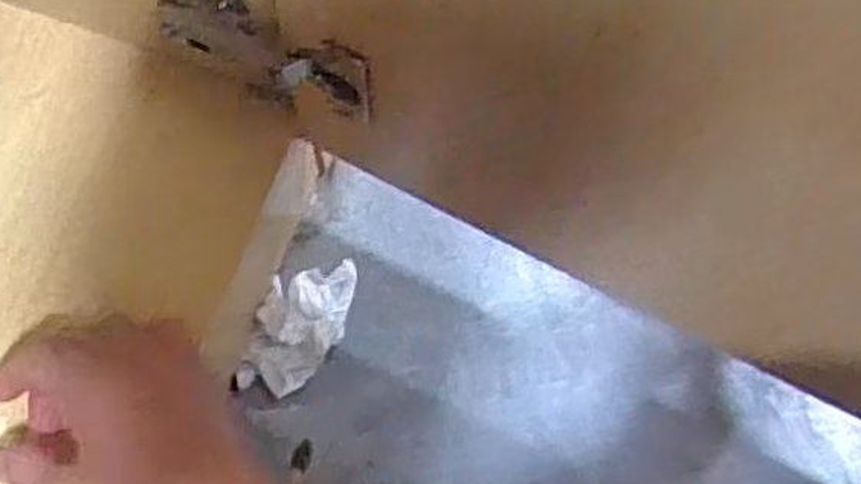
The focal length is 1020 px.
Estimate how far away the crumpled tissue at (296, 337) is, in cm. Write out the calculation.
Endpoints: (318, 268), (276, 399)
True size ≈ 7.7 cm
Size in the image = √((318 - 276)² + (399 - 268)²) = 138 px
Distance = focal length × true size / size in the image = 1020 × 7.7 / 138 = 56.9 cm
